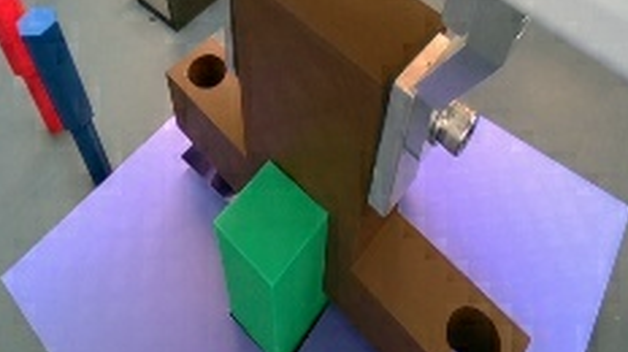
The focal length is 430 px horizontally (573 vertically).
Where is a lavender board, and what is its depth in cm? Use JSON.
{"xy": [128, 296], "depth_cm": 20.3}
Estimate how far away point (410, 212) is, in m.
0.22
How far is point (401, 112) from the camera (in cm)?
11.6
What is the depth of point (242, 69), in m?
0.16
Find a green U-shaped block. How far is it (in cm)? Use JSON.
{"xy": [272, 239], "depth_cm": 15.2}
